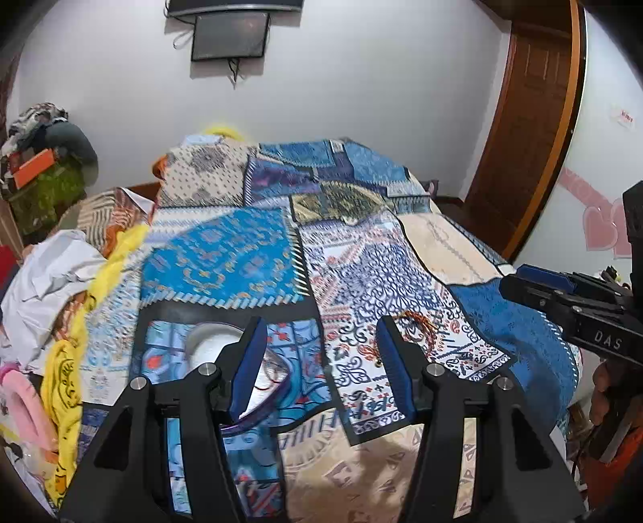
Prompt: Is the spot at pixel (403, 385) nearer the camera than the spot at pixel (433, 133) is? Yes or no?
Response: Yes.

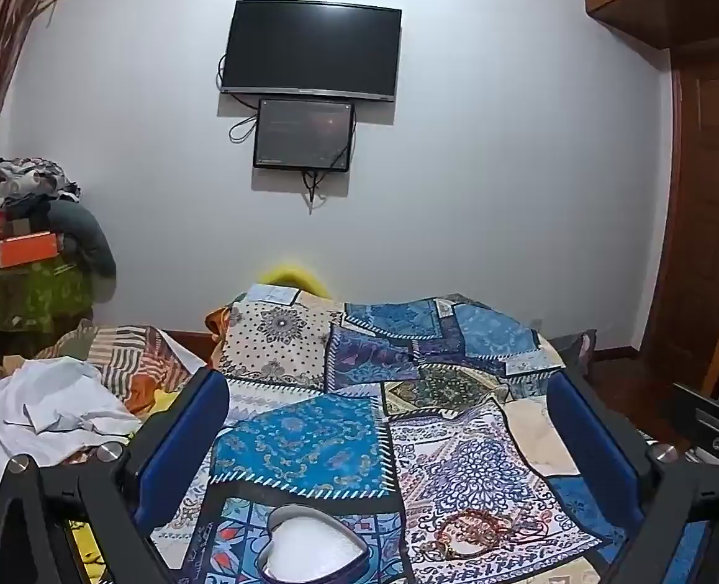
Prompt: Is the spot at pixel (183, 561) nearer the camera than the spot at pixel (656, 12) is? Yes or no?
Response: Yes.

